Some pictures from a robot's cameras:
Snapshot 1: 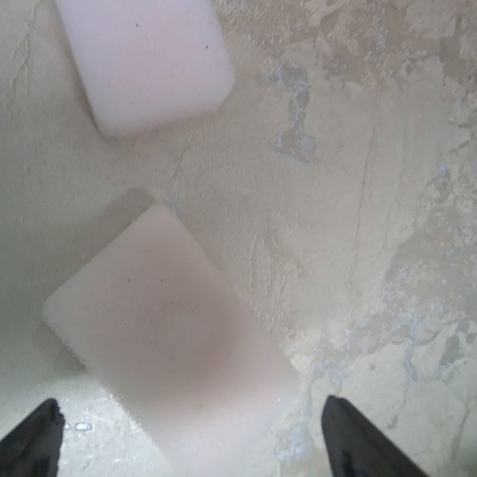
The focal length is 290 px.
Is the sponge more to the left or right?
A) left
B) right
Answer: A
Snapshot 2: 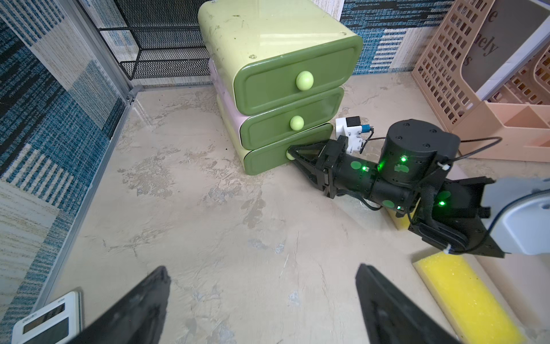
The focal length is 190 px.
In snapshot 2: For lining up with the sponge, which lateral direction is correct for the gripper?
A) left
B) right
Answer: B
